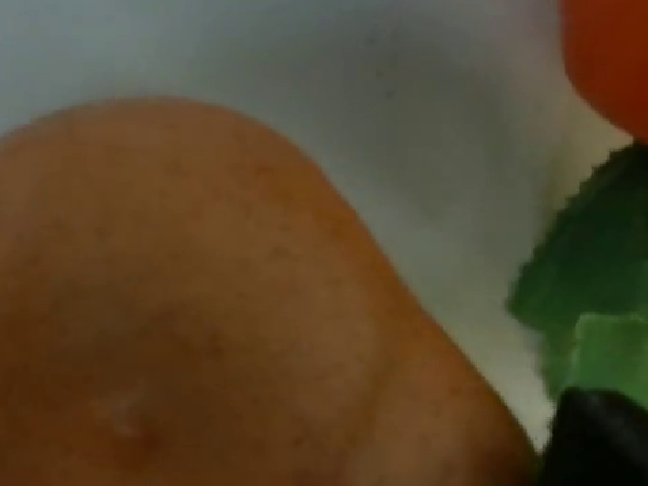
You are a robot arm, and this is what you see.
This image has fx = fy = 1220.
- the spot at [84, 258] depth from viewpoint: 105 mm.
- straight-line distance the spot at [409, 99] to the potato seen at [181, 375]: 68 mm.
- Euclidean distance the spot at [576, 16] to the spot at [84, 258]: 71 mm.
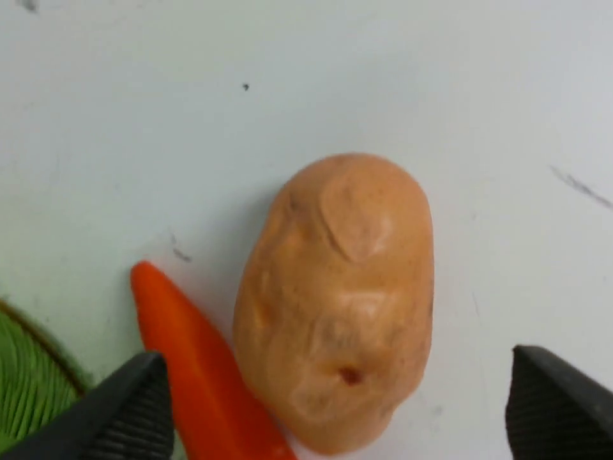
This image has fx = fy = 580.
- the spot at [433, 166] depth from viewpoint: 157 mm.
- straight-line distance the spot at [211, 279] to the spot at [90, 272]: 42 mm.
- Euclidean distance the spot at [433, 166] to the spot at [255, 402]: 85 mm.
